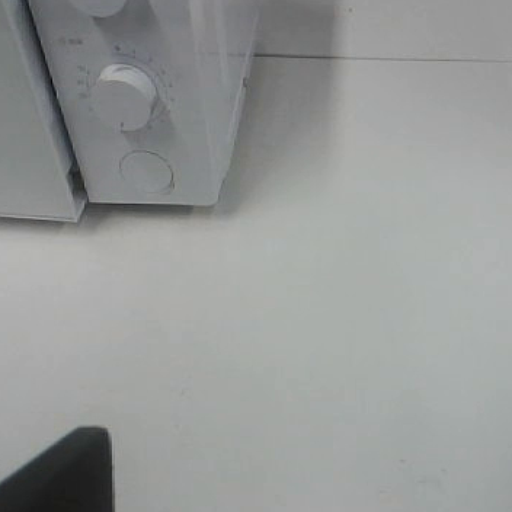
Horizontally speaking, is the round button located at (144, 168) right of the tool tip?
(A) No
(B) Yes
(A) No
tcp to the round button located at (144, 168) along the approach axis, how far
(A) 270.8 cm
(B) 73.6 cm
(C) 141.1 cm
(D) 38.4 cm
(D) 38.4 cm
